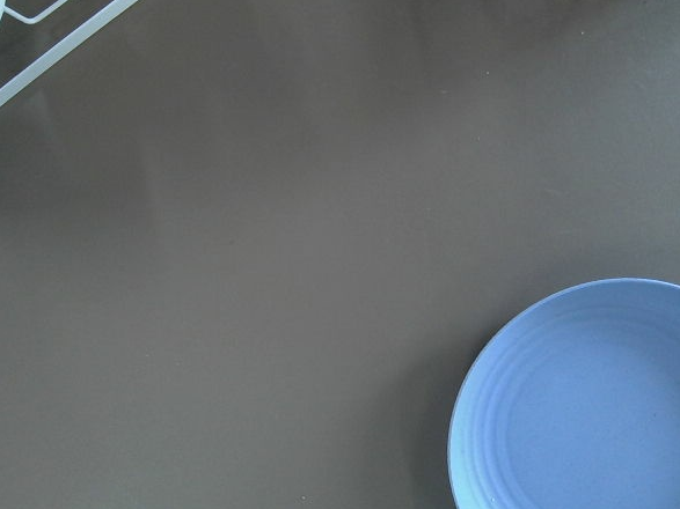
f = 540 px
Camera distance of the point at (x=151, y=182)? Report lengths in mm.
The point at (x=151, y=182) lies at roughly 369 mm from the camera.
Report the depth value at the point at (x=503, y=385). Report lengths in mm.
The estimated depth of the point at (x=503, y=385) from the camera is 368 mm.
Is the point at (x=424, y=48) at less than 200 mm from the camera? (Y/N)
N
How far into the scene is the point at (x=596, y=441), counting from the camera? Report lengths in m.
Seen from the camera, the point at (x=596, y=441) lies at a depth of 0.369 m.
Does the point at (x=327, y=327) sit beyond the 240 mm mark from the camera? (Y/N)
Y
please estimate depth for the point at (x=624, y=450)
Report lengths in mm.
The depth of the point at (x=624, y=450) is 368 mm.
